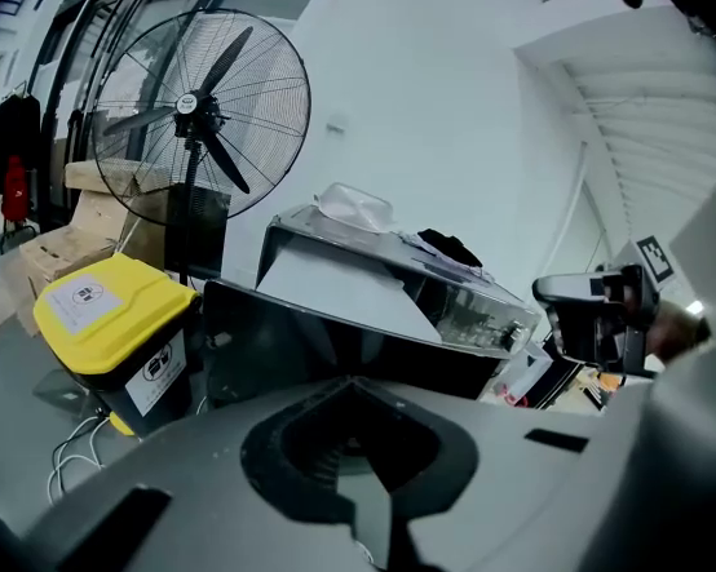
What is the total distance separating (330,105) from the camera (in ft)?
2.255

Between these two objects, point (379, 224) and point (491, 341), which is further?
point (379, 224)

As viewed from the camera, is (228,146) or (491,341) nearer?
(491,341)

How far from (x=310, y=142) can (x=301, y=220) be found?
755 millimetres

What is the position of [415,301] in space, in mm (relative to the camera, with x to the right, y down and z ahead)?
(80, 22, 265)

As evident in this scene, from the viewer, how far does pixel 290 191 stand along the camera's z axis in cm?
83.7

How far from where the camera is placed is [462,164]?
91.5 cm

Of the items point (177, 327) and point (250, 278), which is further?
point (250, 278)

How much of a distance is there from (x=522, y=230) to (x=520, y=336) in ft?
4.486

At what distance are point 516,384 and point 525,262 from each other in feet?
3.175

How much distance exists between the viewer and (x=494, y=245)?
47.55 inches

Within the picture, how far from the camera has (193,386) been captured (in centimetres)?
56.2

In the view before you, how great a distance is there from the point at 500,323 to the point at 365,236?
0.309 m

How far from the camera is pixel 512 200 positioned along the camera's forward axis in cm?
107.8

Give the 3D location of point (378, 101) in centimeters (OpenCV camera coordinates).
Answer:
(10.4, -87.8, 70.9)

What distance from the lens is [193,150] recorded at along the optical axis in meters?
0.473

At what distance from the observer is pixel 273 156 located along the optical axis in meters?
0.568
